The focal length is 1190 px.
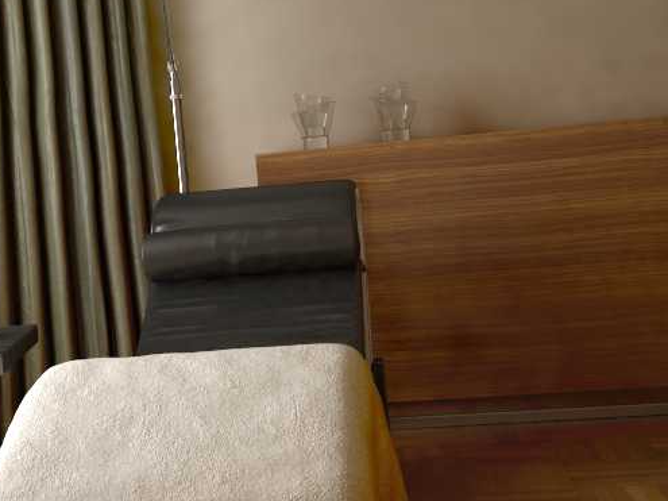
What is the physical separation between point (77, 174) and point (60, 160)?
0.28ft

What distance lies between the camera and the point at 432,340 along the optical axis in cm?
387

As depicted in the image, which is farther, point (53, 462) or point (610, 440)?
point (610, 440)

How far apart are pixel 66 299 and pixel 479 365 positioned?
1.33 metres

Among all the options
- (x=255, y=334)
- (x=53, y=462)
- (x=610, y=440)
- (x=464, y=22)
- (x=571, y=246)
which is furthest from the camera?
(x=464, y=22)

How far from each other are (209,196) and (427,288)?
33.7 inches

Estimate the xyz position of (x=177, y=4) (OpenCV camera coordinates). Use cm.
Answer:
(-57, -89, 427)

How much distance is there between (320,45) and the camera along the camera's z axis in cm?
426

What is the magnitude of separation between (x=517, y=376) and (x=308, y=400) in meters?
1.94

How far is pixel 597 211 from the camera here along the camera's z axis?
3818 mm

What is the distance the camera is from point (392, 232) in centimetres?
386

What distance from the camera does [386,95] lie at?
12.9 ft

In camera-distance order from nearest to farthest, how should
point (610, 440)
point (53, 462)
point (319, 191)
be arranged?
point (53, 462) < point (319, 191) < point (610, 440)

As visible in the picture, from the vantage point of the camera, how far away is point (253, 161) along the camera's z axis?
430cm

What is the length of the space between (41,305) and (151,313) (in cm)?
88

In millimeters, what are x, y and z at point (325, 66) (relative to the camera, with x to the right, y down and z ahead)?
(-25, -655, 4266)

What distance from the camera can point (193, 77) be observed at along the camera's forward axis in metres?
4.29

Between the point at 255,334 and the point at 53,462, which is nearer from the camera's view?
the point at 53,462

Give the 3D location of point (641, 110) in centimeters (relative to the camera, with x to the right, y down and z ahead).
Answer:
(105, -49, 422)

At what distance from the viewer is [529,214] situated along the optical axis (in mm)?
3830

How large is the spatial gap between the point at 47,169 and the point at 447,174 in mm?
1291

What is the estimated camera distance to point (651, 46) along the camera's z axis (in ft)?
13.8
